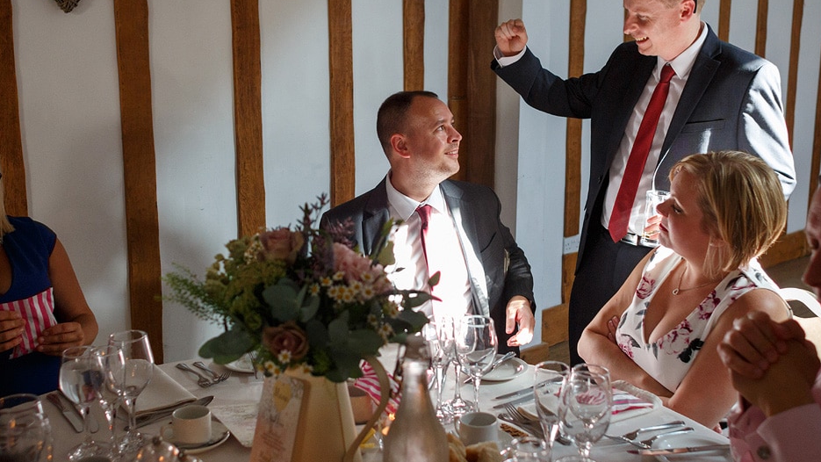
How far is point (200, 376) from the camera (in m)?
1.911
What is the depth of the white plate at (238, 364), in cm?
193.8
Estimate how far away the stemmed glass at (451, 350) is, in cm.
163.7
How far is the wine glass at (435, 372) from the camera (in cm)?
163.6
